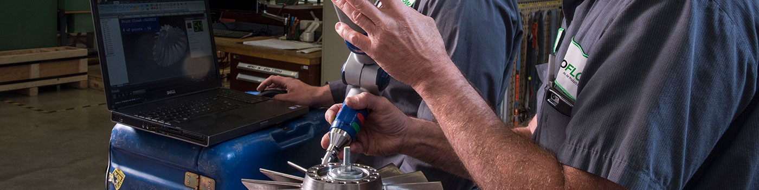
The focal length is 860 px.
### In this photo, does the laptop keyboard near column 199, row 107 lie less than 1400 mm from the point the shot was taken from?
No

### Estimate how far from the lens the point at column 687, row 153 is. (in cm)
144.4 cm

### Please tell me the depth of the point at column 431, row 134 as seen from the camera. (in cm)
192.3 cm

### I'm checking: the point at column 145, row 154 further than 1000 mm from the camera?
Yes

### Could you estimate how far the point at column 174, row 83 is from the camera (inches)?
82.0 in

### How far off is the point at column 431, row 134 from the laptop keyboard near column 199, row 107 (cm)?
53.8 cm

